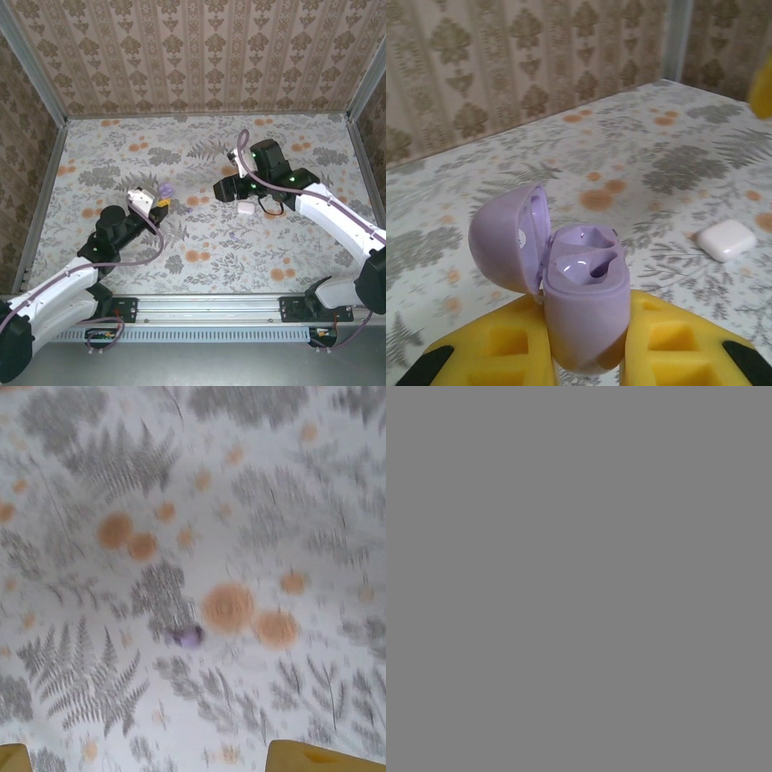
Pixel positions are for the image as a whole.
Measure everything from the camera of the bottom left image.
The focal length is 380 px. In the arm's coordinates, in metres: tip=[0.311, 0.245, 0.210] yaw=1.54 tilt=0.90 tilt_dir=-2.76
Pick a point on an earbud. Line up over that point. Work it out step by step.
Earbud: at (187, 637)
Going straight down, the gripper lands at: (272, 756)
Gap right in the image ≈ -0.052 m
Gap up in the image ≈ 0.090 m
Image right, in the arm's axes = (cos(yaw), sin(yaw)) = (cos(1.54), sin(1.54)) = (0.031, 1.000)
Image up, in the arm's axes = (-sin(yaw), cos(yaw)) = (-1.000, 0.031)
Move = gap right × image right + gap up × image up = -0.052 × (0.031, 1.000) + 0.090 × (-1.000, 0.031) = (-0.092, -0.049) m
Target = tip + move = (0.311, 0.245) + (-0.092, -0.049) = (0.219, 0.196) m
Length of the move = √((-0.092)² + (-0.049)²) = 0.104 m
Lined up to begin with (within 0.02 m)? 0.104 ≥ 0.02, so no
